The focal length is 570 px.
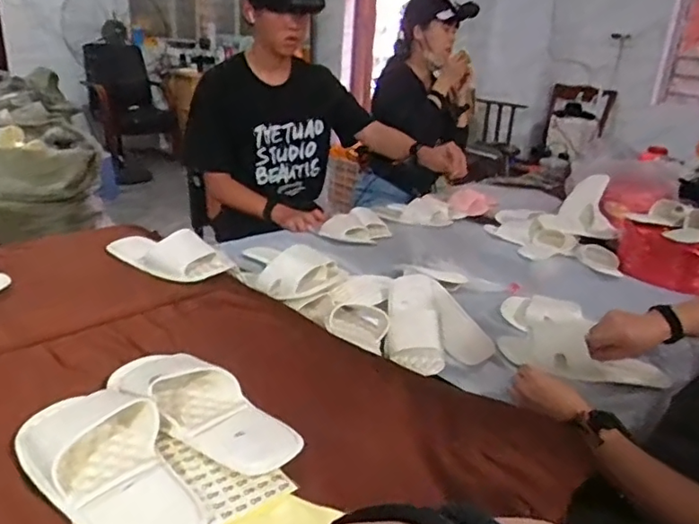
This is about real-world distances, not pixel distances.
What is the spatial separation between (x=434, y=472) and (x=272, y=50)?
1.47 metres

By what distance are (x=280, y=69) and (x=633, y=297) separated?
1.20 metres

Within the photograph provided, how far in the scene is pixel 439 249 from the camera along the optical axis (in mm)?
1585

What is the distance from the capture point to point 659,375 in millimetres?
918

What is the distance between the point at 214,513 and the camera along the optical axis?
19.14 inches

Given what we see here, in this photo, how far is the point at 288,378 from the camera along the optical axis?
72.1cm

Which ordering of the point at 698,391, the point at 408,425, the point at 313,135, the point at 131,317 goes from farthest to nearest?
the point at 313,135 → the point at 698,391 → the point at 131,317 → the point at 408,425

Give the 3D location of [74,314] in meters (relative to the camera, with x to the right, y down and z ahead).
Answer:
(-0.409, 0.078, 0.864)

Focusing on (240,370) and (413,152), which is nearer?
(240,370)

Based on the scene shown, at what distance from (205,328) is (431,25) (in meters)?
1.78

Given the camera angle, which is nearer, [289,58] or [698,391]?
[698,391]

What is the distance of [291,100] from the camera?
181.5cm

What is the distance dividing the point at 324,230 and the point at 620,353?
843 mm

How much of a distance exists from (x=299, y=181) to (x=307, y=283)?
88.3cm

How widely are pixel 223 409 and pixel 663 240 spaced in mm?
1127

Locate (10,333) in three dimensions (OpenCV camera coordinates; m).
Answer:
(-0.469, 0.099, 0.810)

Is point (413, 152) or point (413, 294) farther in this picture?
point (413, 152)

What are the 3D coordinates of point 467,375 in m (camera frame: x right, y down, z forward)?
(0.193, 0.185, 0.913)

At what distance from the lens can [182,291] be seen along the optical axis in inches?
36.17

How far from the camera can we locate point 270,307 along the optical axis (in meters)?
0.87

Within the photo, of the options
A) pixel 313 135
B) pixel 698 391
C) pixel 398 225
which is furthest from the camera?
pixel 313 135

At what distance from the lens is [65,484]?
498mm

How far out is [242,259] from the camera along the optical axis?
1.34m
